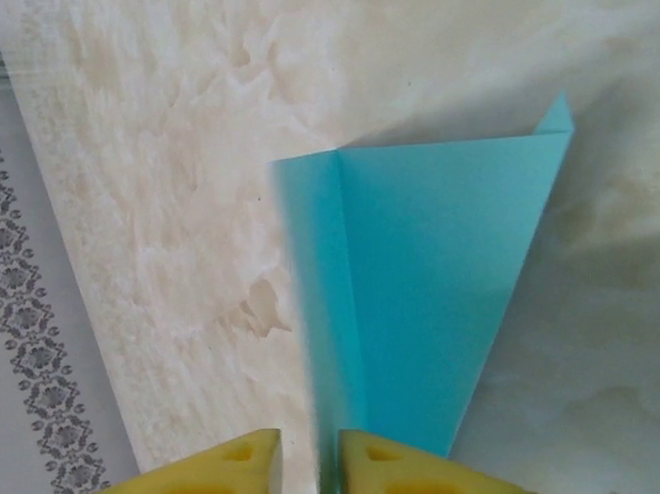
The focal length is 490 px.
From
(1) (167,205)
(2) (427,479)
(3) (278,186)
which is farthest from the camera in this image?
(1) (167,205)

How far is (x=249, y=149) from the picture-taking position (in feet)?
0.659

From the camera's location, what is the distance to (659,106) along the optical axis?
0.089 meters

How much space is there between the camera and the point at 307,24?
0.155 metres

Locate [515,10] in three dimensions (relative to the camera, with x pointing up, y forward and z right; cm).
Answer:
(4.9, 10.4, 3.8)

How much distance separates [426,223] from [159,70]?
0.190 m

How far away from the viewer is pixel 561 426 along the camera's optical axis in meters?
0.118

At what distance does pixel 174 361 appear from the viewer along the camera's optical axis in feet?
1.208

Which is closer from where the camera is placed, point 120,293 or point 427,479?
point 427,479

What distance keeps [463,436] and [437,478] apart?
0.270 ft

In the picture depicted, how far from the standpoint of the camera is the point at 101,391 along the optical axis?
2.239ft

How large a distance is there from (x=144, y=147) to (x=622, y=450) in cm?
28.3

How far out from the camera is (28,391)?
2.086 feet

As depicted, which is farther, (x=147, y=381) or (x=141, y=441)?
(x=141, y=441)

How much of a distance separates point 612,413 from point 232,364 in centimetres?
20.7

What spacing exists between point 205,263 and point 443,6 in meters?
0.191

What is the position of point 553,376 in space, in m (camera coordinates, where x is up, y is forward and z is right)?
(-0.031, 0.117, 0.054)

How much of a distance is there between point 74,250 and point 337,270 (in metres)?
0.554

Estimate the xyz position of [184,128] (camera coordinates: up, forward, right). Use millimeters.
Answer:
(60, 246, -74)

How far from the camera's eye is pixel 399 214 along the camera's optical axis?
5.21 inches

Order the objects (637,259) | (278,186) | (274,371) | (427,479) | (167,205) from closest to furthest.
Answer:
1. (427,479)
2. (637,259)
3. (278,186)
4. (274,371)
5. (167,205)

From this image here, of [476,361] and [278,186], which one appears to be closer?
[476,361]

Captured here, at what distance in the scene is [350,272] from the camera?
0.148m
